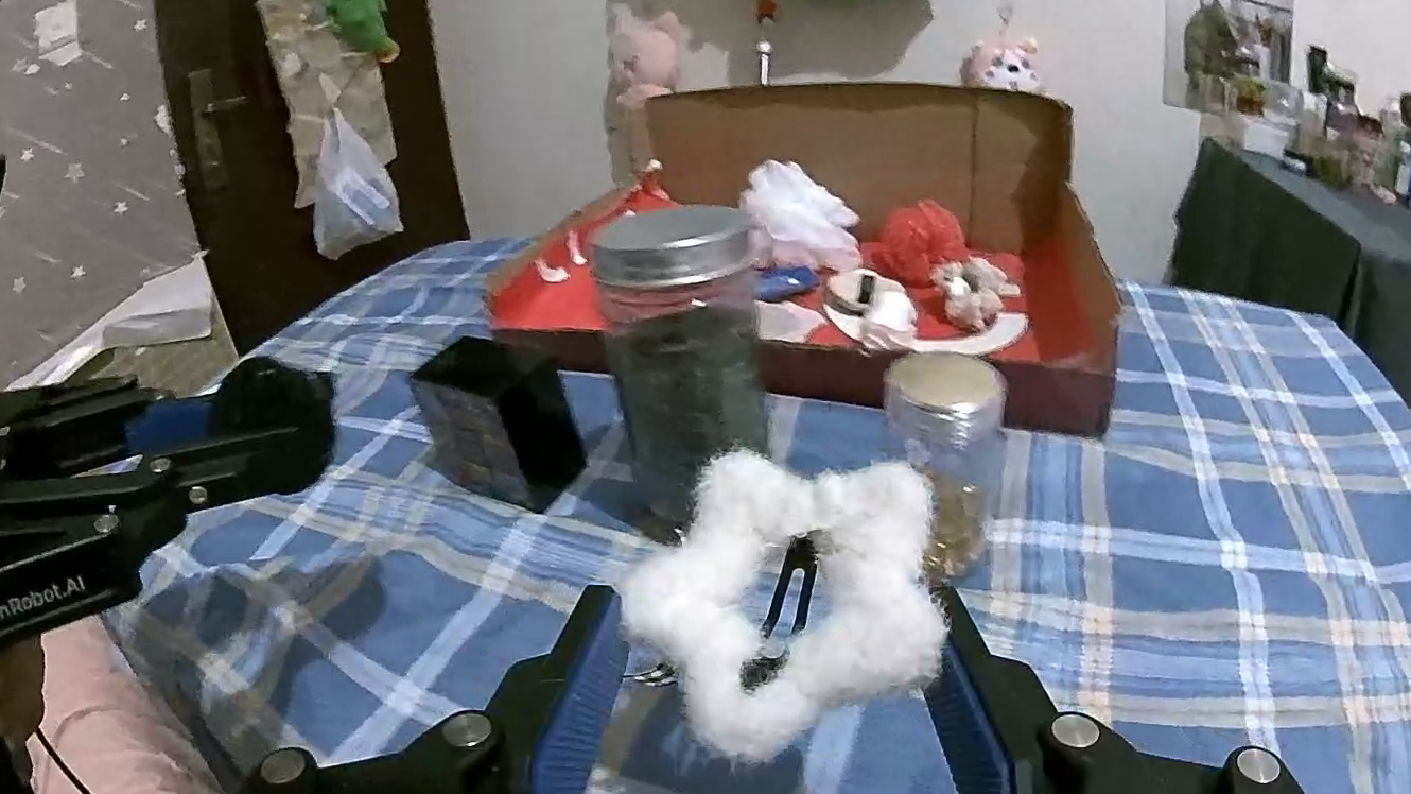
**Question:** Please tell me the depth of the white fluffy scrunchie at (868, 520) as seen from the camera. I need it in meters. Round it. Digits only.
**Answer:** 0.12

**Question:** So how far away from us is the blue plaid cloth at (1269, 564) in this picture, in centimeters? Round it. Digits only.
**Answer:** 21

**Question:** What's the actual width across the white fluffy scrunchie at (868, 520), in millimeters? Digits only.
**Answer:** 55

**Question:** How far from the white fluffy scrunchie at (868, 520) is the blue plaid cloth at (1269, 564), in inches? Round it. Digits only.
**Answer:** 9

